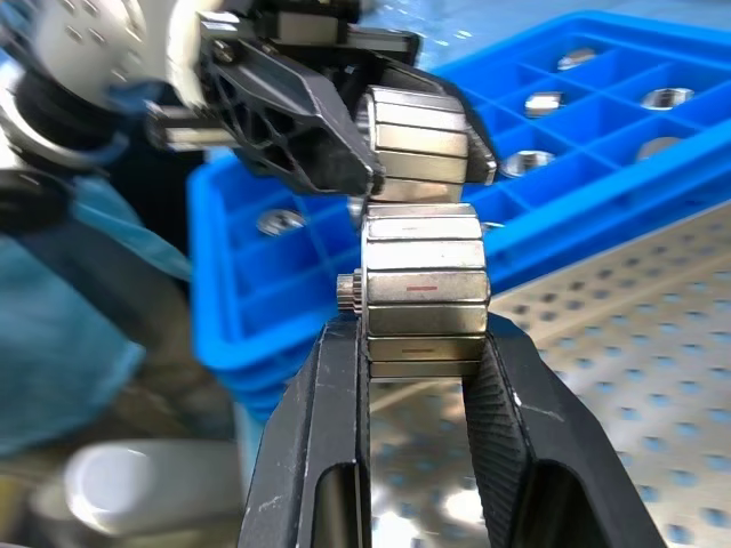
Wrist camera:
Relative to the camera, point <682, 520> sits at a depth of 15.1 cm.
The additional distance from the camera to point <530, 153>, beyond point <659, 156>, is 7.6 cm.
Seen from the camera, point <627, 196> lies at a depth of 20.7 cm.
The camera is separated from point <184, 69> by 15.0 cm.
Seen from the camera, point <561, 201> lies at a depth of 20.5 cm.
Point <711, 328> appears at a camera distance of 19.6 cm.
